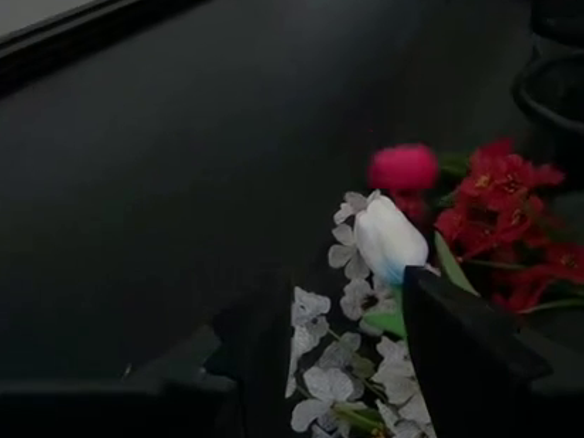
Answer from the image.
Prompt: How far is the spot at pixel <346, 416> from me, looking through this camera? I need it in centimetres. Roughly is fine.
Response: 22 cm

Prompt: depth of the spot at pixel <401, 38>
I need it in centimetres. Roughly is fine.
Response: 45 cm

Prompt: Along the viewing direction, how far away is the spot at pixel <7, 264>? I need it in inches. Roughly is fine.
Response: 11 in

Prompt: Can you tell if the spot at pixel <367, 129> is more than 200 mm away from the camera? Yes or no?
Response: Yes

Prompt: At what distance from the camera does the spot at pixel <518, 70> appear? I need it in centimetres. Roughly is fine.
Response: 46 cm

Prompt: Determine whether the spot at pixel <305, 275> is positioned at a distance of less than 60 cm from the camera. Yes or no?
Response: Yes

